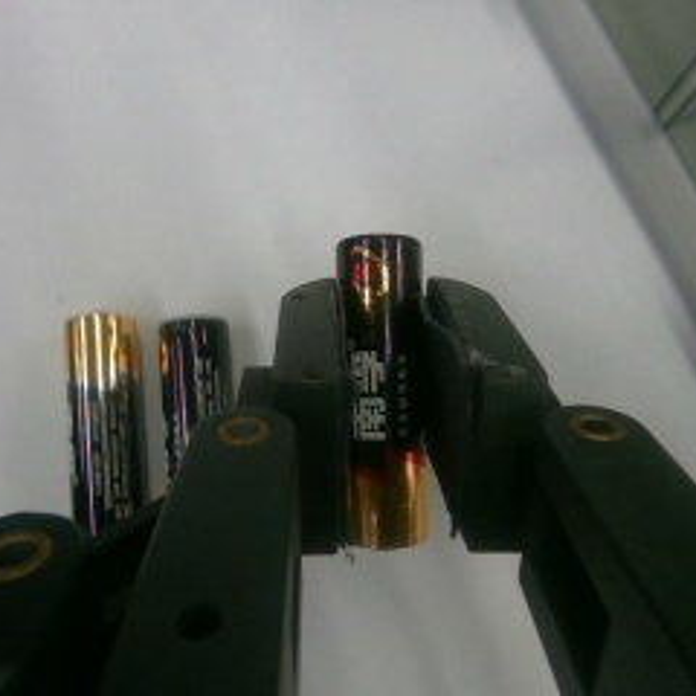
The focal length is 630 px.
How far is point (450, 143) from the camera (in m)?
0.137
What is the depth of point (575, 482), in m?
0.064
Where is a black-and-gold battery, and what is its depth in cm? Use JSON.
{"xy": [102, 340], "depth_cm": 12.4}
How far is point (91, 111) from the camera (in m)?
0.144
